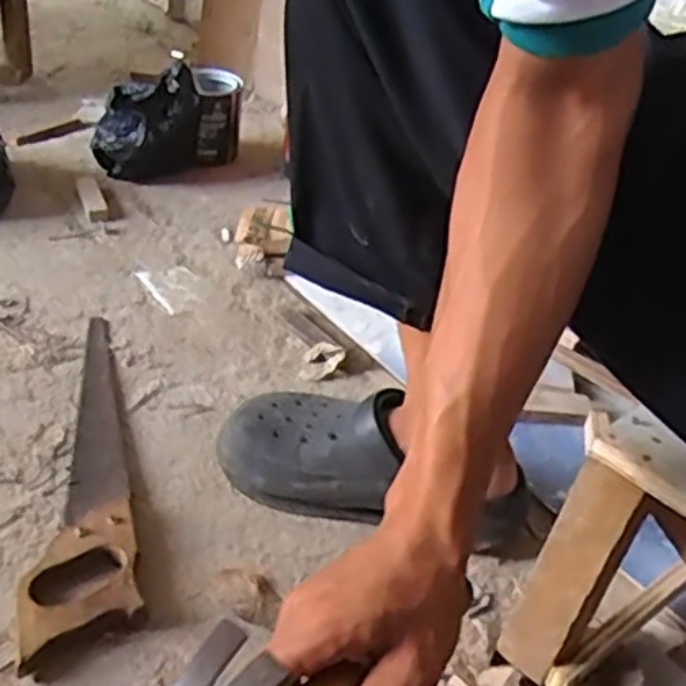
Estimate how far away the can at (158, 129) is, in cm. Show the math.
Edge pixels: (95, 126), (240, 126)
Actual span ≈ 22.0 cm
Span in pixels = 240 − 95 = 145 px
Focal length ≈ 820 px
Distance from the camera = focal length × actual span ÷ span in pixels = 820 × 22.0 ÷ 145 = 124.4 cm
